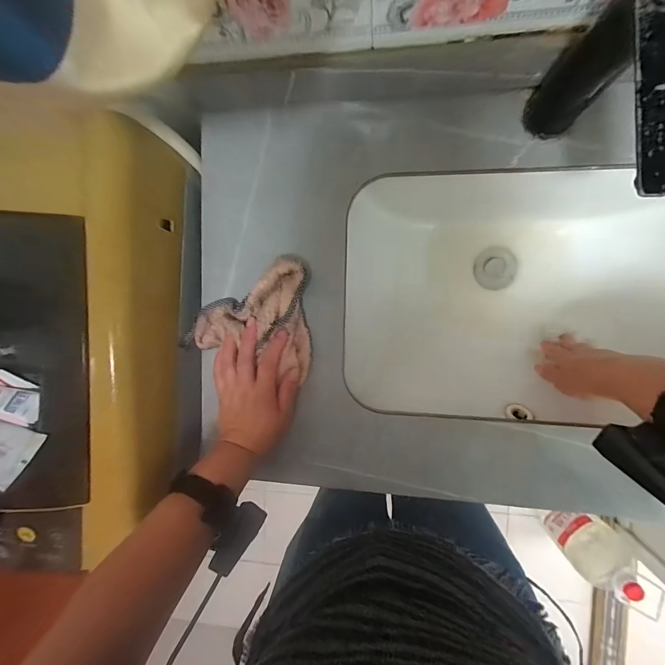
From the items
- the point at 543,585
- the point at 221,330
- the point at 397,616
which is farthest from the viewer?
the point at 543,585

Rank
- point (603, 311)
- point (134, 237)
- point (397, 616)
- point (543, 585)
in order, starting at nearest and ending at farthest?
point (397, 616) < point (134, 237) < point (603, 311) < point (543, 585)

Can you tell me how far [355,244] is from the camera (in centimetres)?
40.0

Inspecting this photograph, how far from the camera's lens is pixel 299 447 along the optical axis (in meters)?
0.394

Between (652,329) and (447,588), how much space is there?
0.418 meters

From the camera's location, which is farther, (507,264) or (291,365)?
(507,264)

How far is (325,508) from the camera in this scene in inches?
26.36

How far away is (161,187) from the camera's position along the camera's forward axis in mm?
376

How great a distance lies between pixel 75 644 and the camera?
23.8 centimetres

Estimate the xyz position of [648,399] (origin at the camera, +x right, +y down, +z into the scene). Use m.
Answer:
(0.263, 0.055, 0.269)

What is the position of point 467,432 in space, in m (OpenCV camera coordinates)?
(0.159, 0.118, 0.381)

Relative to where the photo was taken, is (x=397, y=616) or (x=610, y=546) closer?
(x=397, y=616)

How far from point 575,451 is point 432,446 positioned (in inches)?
5.55

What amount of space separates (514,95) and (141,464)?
23.23 inches

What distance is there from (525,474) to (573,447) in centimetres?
5.6

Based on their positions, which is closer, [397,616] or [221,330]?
[397,616]

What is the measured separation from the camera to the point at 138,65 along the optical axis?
142 mm

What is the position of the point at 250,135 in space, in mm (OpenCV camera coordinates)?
(-98, -236, 389)

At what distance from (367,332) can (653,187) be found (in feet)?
0.931

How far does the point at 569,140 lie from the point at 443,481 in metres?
0.402

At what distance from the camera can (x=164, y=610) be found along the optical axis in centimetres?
28.2

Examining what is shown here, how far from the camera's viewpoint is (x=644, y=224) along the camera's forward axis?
411 millimetres

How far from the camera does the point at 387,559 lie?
0.346 metres
